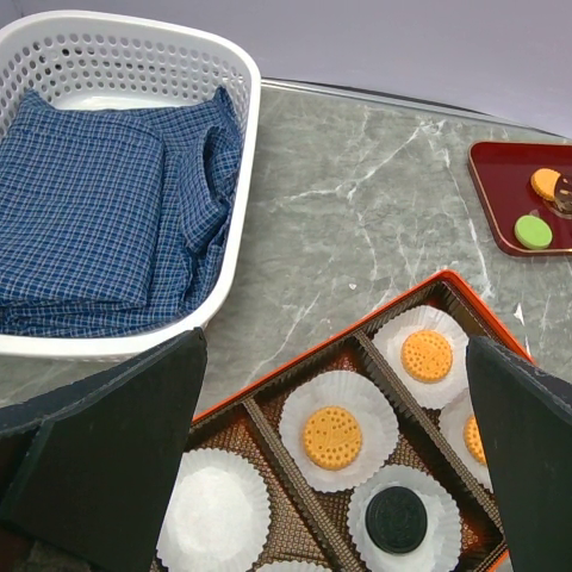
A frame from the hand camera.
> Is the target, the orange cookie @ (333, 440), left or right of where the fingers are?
left
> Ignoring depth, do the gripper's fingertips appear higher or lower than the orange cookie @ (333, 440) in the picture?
higher
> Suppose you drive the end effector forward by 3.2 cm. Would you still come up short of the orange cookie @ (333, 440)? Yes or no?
yes
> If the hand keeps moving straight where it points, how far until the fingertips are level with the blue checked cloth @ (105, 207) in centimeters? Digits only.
22.0
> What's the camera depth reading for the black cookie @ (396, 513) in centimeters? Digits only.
35.0
